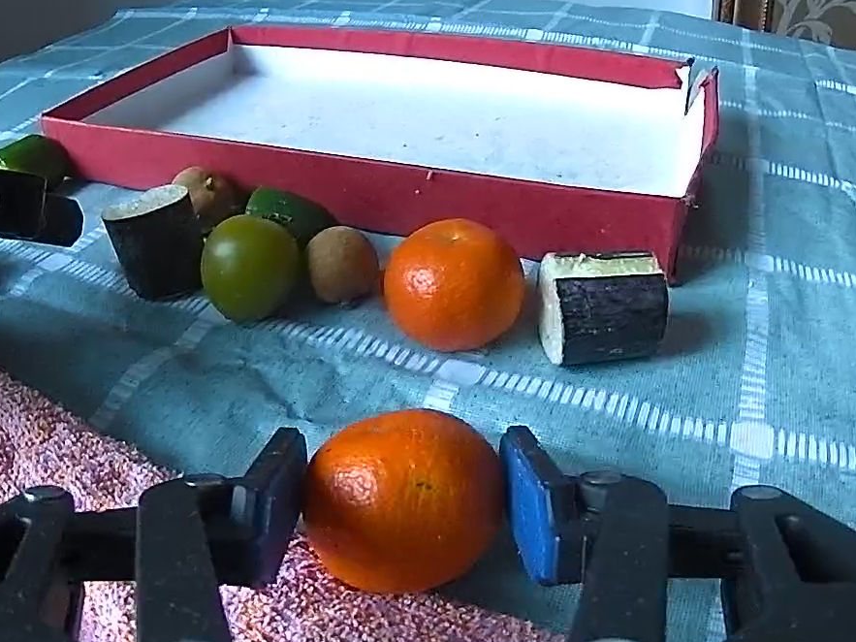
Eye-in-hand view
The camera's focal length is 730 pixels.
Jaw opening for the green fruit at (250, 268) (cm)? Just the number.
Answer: 3.2
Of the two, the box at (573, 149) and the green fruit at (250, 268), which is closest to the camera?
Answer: green fruit
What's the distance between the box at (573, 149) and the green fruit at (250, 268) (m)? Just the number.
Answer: 0.195
